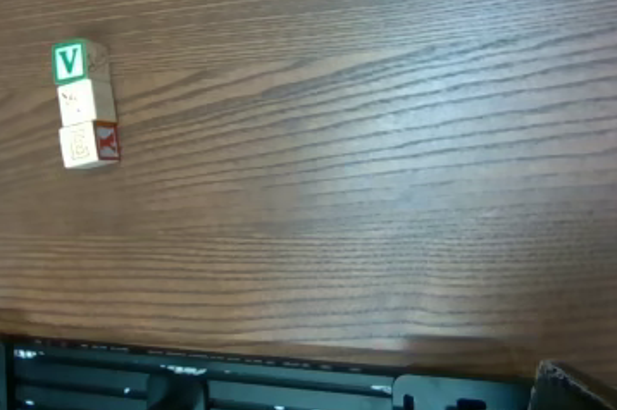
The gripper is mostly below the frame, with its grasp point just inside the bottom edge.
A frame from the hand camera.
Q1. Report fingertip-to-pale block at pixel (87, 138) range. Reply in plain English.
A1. The pale block at pixel (87, 138) sits 34.3 centimeters from the gripper's fingertips.

